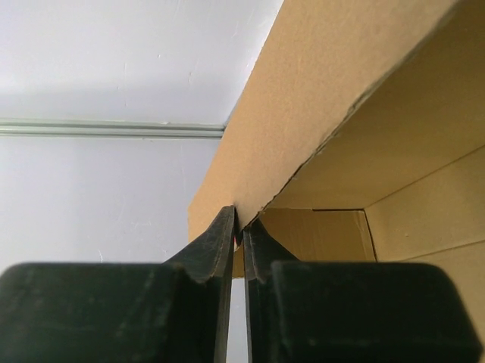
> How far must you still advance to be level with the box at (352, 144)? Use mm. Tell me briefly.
Looking down the gripper's axis, the fingertips are behind the box at (352, 144) by 54 mm.
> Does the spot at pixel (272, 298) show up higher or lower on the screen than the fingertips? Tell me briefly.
The spot at pixel (272, 298) is lower in the photo.
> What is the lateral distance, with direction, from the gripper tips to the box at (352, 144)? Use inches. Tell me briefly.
Taken left-right from the claw, the box at (352, 144) is located 2.8 in right.
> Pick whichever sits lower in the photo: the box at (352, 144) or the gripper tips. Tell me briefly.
The gripper tips are lower in the photo.
